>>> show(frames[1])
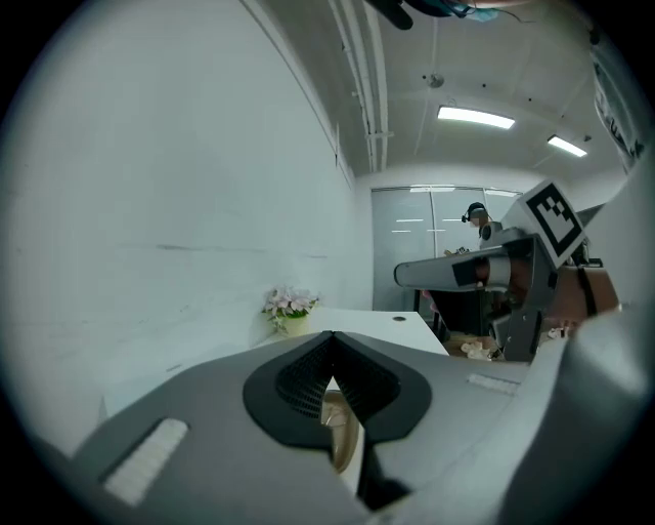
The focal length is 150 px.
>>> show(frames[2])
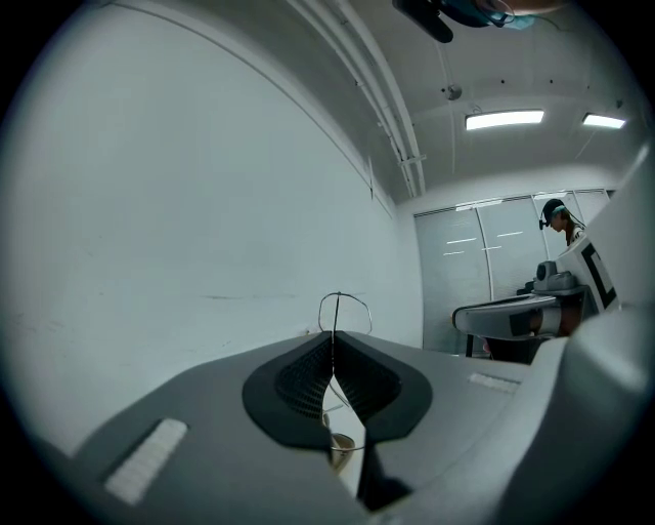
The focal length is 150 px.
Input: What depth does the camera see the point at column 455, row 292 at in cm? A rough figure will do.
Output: 184 cm.
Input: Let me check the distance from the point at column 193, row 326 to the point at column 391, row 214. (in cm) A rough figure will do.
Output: 229 cm.
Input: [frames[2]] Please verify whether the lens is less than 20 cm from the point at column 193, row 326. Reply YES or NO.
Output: NO.
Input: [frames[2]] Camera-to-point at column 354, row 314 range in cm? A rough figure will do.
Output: 92 cm.
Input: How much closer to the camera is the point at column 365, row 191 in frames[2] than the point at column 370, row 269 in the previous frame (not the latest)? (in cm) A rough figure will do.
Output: 116 cm.
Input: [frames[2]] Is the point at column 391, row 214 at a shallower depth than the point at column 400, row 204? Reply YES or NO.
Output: YES.
